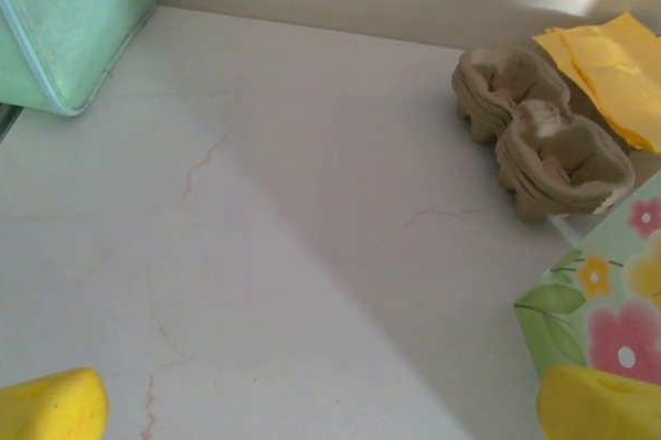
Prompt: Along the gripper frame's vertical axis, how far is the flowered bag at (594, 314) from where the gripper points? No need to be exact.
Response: 4 inches down

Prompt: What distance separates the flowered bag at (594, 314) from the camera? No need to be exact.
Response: 11 inches

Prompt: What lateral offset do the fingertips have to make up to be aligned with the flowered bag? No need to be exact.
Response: 7 inches right

